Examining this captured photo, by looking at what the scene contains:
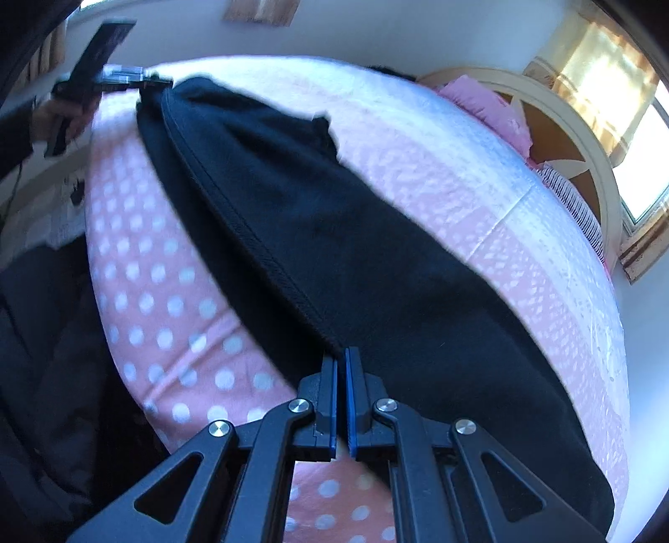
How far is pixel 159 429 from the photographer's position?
0.316 ft

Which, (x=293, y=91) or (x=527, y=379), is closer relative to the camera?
(x=527, y=379)

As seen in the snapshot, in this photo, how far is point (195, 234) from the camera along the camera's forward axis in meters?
0.158

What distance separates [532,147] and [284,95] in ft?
5.536

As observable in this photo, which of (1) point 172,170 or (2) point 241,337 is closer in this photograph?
(2) point 241,337

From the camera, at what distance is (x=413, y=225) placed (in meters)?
0.207

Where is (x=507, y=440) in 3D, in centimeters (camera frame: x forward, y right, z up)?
(13.3, 12.6, -11.4)

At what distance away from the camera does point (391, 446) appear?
0.207 ft

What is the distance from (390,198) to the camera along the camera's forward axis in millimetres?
258

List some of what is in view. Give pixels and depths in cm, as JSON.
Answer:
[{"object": "bedspread", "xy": [167, 301], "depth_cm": 13.2}, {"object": "pants", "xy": [356, 259], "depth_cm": 16.8}]

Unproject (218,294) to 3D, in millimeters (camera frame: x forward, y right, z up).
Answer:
(146, -73, -5)

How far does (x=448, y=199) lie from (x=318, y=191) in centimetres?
20.6

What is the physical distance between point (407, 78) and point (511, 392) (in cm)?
200.6

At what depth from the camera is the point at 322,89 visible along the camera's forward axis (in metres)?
0.420

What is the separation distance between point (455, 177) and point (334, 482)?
1.405 ft

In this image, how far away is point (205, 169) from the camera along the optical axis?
0.159m

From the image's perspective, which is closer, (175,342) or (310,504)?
(310,504)

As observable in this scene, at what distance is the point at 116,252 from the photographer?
131mm
